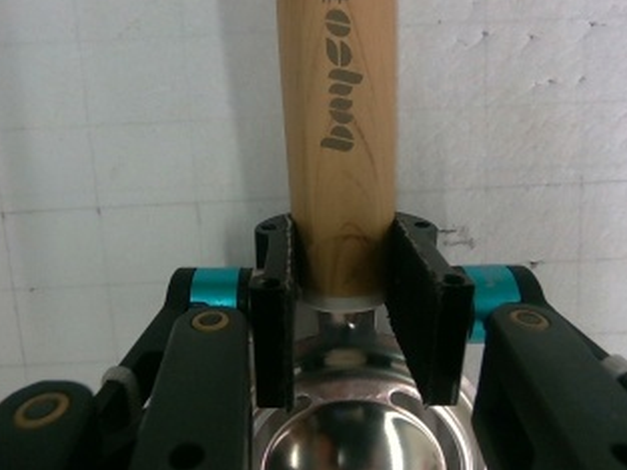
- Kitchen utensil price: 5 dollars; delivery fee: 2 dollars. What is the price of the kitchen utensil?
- 5 dollars
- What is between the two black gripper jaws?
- The wooden handle
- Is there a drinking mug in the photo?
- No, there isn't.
- In three-dimensional space, how far apart are the spot at [251, 87] and the spot at [43, 245]? I need it in cm. Use a full sentence.
- The estimated distance from the spot at [43, 245] to the spot at [251, 87] is 6.6 centimetres.
- Looking at this photo, what's the depth of the wooden-handled ladle at [339, 123]? I need it in cm. Use a full sentence.
- The wooden-handled ladle at [339, 123] lies at roughly 8.0 centimetres from the camera.
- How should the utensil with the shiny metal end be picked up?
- Grip it firmly by the wooden handle so that the smooth metal end doesn't swing or slip.
- Please determine how far apart the spot at [307, 115] and the wooden-handled ladle at [339, 123] are. I need it in cm. Use a full sentence.
- In the real scene, the spot at [307, 115] and the wooden-handled ladle at [339, 123] are separated by 0.6 centimetres, point to point.
